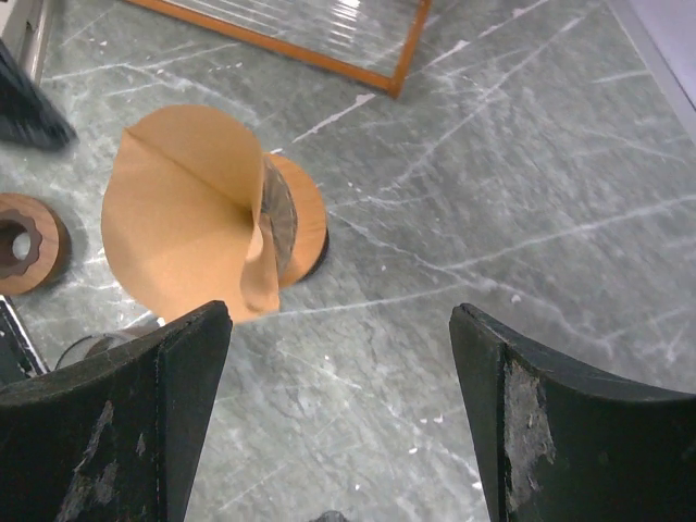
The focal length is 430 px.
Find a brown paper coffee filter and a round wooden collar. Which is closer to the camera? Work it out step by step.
Brown paper coffee filter: pixel (185, 190), depth ≈ 25.4 cm
Round wooden collar: pixel (25, 214), depth ≈ 41.1 cm
Depths: 25.4 < 41.1
Closer to the camera: brown paper coffee filter
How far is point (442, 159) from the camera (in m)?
0.45
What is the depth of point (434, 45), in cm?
45.4
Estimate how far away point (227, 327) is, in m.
0.15
